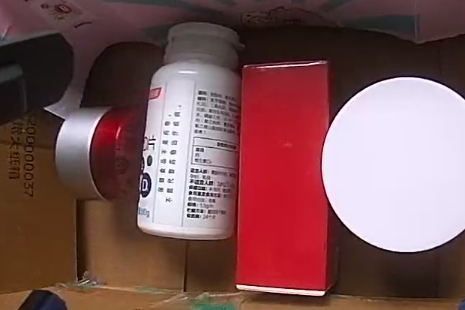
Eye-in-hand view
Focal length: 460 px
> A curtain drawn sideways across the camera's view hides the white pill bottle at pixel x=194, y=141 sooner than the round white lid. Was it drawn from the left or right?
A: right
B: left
B
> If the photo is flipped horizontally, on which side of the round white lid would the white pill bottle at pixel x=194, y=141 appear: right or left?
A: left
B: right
B
